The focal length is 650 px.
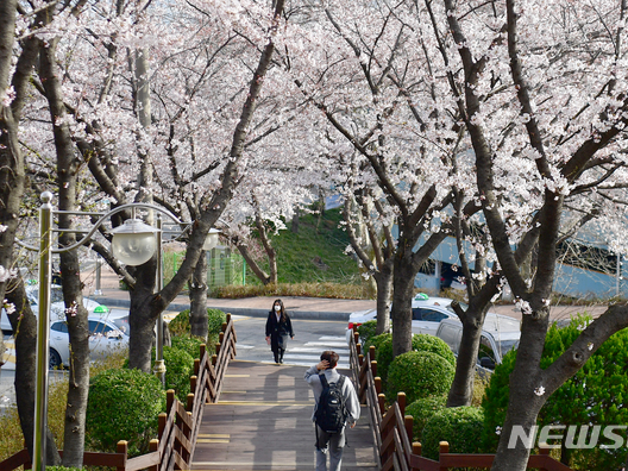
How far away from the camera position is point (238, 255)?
31548 millimetres

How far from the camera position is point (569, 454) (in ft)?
24.4

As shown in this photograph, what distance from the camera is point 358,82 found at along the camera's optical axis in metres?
13.8

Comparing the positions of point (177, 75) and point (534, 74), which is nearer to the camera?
point (534, 74)

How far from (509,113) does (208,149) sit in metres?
7.52

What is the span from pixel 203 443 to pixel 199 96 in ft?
26.7

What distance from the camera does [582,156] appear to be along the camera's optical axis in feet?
19.1

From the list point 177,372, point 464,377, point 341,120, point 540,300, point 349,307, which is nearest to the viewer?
point 540,300

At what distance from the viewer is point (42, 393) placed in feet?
19.2

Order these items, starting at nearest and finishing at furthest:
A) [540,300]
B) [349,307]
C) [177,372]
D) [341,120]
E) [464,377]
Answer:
1. [540,300]
2. [464,377]
3. [177,372]
4. [341,120]
5. [349,307]

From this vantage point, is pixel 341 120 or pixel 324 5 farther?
pixel 341 120

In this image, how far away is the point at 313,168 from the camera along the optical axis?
1736 cm

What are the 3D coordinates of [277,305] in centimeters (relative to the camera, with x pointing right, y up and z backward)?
(-84, -160, -1483)

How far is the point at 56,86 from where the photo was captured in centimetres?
707

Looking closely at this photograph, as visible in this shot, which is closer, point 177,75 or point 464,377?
point 464,377

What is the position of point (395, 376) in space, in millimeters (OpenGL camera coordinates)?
(1361, -2357, -10808)

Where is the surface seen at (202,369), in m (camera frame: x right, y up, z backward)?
(-1.93, -2.32, -11.14)

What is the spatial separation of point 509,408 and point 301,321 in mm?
17881

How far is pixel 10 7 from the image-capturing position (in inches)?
190

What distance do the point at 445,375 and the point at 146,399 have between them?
479cm

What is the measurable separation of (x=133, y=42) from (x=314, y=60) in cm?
409

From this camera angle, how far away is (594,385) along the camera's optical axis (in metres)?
7.17

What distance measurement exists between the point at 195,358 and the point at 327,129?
5862 mm
